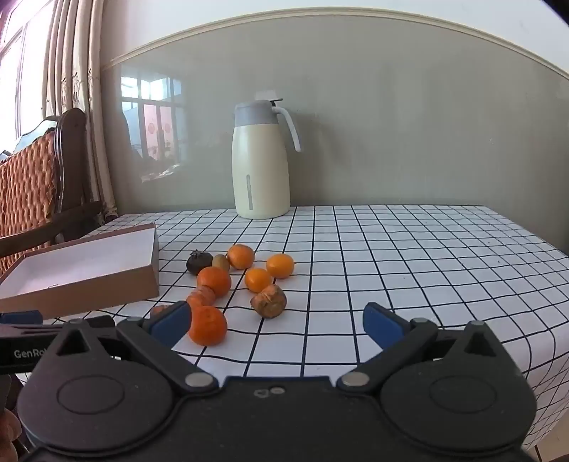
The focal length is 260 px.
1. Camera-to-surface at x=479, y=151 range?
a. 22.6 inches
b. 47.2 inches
a
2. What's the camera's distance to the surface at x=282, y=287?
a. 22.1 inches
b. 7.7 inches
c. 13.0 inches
c
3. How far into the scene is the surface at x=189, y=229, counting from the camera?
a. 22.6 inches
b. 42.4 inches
a
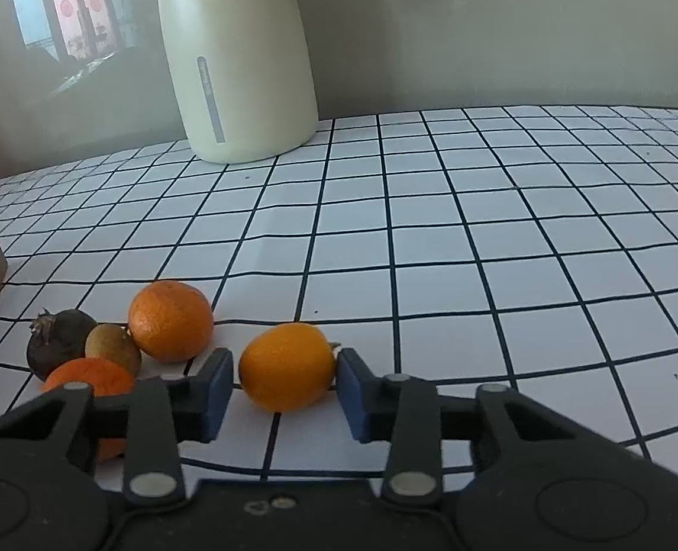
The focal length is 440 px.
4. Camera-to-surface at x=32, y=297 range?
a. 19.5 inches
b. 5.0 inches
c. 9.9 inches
c
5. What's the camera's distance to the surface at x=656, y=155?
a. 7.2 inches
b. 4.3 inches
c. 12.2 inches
c
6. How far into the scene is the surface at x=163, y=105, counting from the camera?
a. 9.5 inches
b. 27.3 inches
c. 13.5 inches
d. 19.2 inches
d
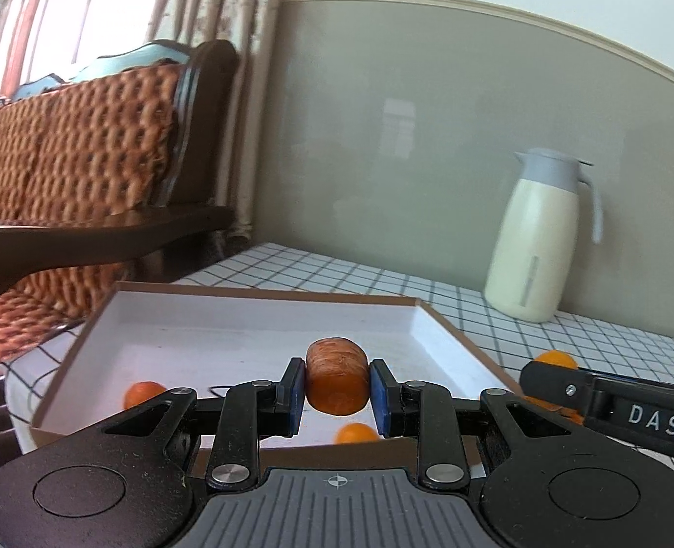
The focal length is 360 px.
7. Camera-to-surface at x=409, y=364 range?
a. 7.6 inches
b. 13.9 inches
b
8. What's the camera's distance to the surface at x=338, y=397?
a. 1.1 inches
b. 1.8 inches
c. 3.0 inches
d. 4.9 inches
d
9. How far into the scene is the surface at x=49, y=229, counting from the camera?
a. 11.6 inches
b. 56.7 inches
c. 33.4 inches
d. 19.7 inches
a
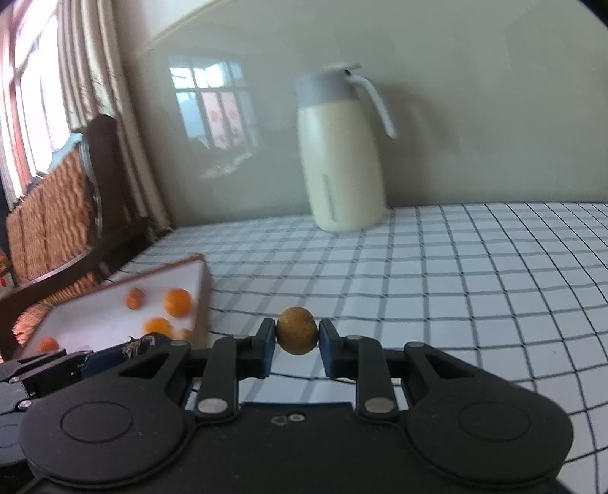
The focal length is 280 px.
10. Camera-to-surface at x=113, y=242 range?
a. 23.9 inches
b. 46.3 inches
a
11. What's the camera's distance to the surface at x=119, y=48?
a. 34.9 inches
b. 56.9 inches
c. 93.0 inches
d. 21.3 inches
d
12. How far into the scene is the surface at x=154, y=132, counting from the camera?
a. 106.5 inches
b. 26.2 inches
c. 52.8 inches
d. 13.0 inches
b
